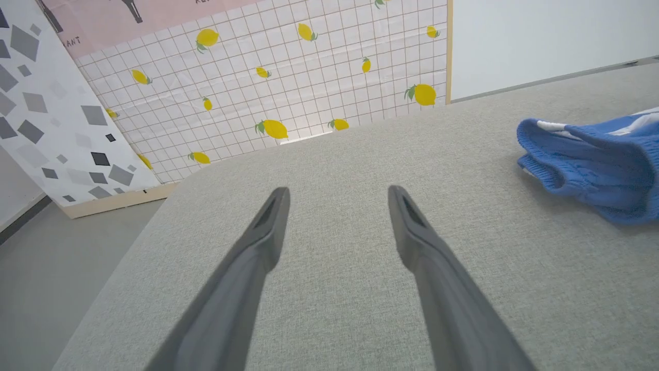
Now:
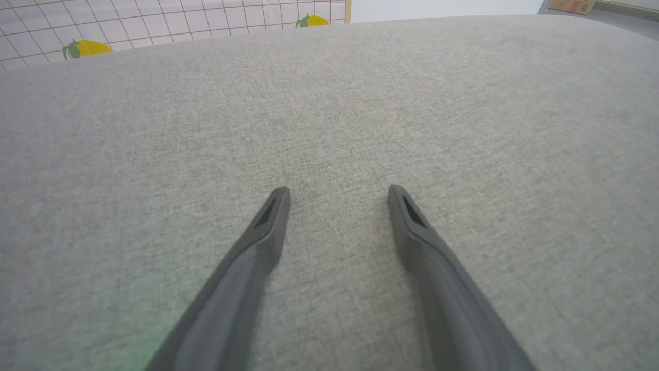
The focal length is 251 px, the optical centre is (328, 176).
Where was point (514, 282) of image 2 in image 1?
[531, 240]
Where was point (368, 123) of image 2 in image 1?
[466, 177]
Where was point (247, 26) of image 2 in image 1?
[368, 100]
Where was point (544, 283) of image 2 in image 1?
[546, 242]
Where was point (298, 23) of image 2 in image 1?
[407, 93]
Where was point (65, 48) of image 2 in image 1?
[255, 126]
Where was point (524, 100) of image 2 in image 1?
hidden
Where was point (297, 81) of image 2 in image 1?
[427, 155]
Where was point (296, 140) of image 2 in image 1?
[431, 185]
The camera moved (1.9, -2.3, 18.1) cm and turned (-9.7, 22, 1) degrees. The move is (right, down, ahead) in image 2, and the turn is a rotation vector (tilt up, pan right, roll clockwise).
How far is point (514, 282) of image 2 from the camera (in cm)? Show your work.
In image 1: (531, 240)
Lens distortion: small
Corrected for the turn = (531, 240) rotated by (9.7, -22, -1) degrees = (402, 186)
Disparity in x = 402 − 514 = -112 px
Pixels from centre = 402 − 328 = 74 px
Depth = (focal length × move right − pixels from centre × move ahead) / disparity = (251 × 1.9 − 74 × 18.1) / (-112) = (476.9 − 1339.4) / (-112) = -862.5 / (-112) = 7.7 cm
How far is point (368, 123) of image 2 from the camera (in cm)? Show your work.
In image 1: (466, 177)
Lens distortion: small
Corrected for the turn = (466, 177) rotated by (9.7, -22, -1) degrees = (358, 135)
Disparity in y = 135 − 123 = 12 px
Pixels from centre = 135 − 176 = -41 px
Depth = (focal length × move down − pixels from centre × move ahead) / disparity = (251 × (-2.3) − (-41) × 18.1) / 12 = (-577.3 − (-742.1)) / 12 = 164.8 / 12 = 13.7 cm
